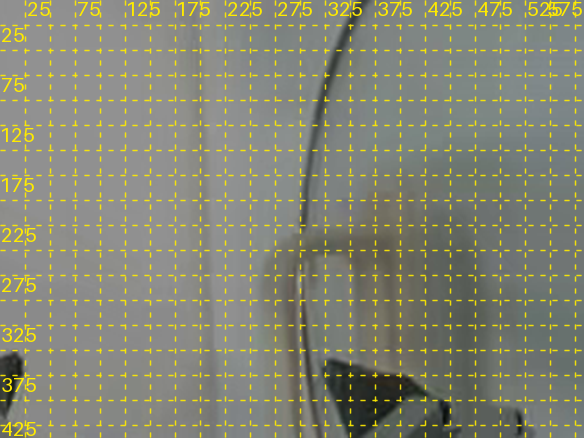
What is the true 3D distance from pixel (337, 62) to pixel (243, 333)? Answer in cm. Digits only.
22.9
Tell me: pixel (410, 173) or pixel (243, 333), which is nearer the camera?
pixel (410, 173)
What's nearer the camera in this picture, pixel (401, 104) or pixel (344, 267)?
pixel (401, 104)
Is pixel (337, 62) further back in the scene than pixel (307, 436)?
no
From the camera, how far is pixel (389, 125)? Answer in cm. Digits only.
31.9
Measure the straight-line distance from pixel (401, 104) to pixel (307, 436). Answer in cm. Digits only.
20.0
